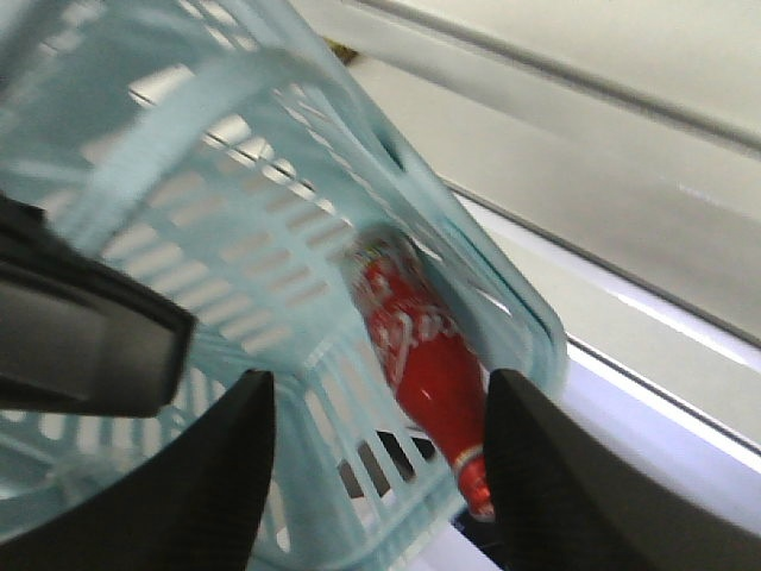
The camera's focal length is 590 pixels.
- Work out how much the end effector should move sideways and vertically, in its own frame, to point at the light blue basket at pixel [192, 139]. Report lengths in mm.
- 35mm to the left / 54mm up
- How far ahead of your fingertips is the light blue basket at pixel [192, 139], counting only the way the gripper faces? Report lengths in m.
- 0.01m
